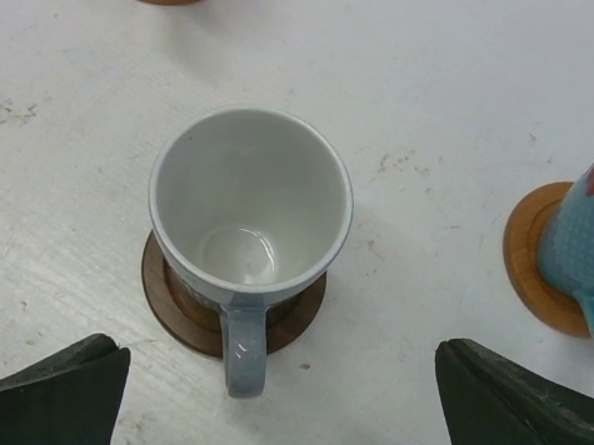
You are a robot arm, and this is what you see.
1. If you cut the photo in half but wanted to keep the part of the small dark brown round coaster at 189,319, which half would you throw away, right or left?
right
2. Which direction, right or left, would a camera pan that heads toward the small dark brown round coaster at 189,319?
left
